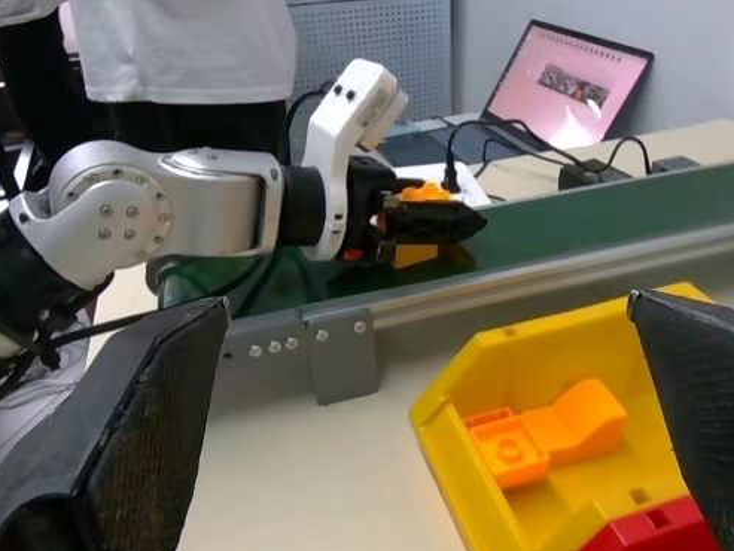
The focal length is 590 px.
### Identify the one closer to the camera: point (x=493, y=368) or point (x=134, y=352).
point (x=134, y=352)

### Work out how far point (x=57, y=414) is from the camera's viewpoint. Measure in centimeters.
about 6.6 centimetres

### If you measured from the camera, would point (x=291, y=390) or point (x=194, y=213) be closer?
point (x=194, y=213)

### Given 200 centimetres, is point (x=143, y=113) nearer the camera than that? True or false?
true

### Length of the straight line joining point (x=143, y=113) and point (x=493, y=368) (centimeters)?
about 79.5 centimetres

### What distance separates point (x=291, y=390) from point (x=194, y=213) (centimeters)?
about 13.7 centimetres

